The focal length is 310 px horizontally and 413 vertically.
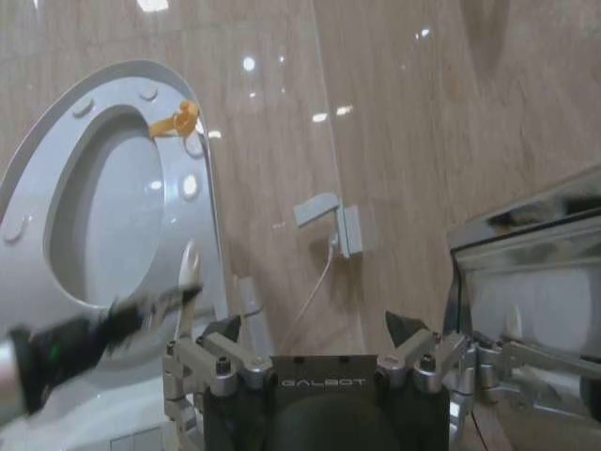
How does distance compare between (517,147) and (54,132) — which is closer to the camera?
(517,147)

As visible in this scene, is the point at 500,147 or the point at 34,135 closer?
the point at 500,147

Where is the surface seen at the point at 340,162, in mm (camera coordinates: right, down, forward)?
(101, -139, 855)

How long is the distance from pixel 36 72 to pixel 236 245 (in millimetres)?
696

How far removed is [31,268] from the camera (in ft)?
1.611

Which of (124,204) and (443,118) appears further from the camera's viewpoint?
(124,204)

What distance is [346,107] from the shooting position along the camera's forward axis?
723 mm

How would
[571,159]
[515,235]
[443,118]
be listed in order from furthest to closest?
[443,118]
[571,159]
[515,235]

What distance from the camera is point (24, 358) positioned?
0.275 m

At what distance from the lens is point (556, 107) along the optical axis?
0.641ft

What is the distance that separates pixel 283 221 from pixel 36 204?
548 mm

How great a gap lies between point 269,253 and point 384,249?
0.404 meters

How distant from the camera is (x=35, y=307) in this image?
1.564ft

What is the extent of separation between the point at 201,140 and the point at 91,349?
1.069ft

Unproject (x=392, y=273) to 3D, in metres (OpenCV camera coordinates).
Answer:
(0.156, 0.060, 0.542)

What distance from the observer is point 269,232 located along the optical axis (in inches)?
35.06

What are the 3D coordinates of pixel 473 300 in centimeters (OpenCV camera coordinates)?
(8.9, 2.8, 15.9)

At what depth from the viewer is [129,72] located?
654mm

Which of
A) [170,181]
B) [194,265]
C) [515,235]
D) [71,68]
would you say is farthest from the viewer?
[71,68]

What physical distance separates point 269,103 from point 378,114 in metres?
0.488

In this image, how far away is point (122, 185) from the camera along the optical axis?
0.601 meters

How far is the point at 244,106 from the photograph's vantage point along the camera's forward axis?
0.920 m

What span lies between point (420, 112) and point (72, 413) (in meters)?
0.626
